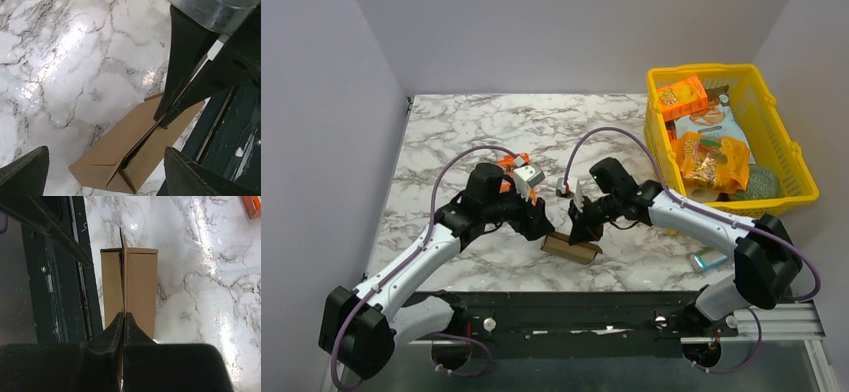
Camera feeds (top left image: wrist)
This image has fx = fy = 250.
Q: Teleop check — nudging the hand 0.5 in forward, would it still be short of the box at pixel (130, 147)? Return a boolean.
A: True
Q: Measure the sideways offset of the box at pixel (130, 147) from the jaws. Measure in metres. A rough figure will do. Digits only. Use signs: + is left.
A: -0.02
